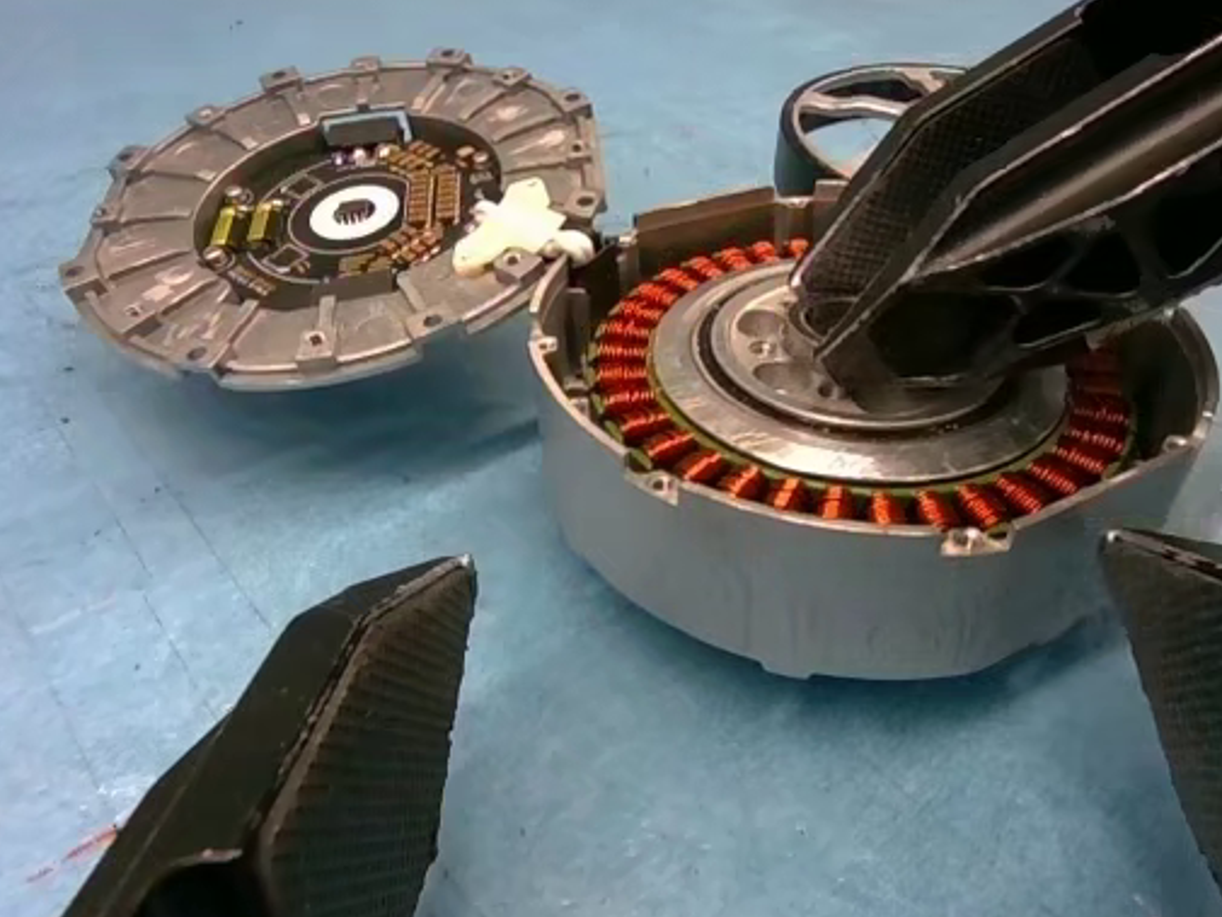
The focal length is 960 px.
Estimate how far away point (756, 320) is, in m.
0.14
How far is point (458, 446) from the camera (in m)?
0.16
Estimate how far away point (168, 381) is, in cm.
17.3
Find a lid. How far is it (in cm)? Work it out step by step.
Position in the image: (337, 216)
Edge pixels: (73, 259), (600, 184)
Apparent size = sqrt((600 - 73)**2 + (259 - 184)**2) = 532 px
Physical size ~ 8.8 cm
Depth = focal length * physical size / apparent size = 960 * 8.8 / 532 = 15.9 cm
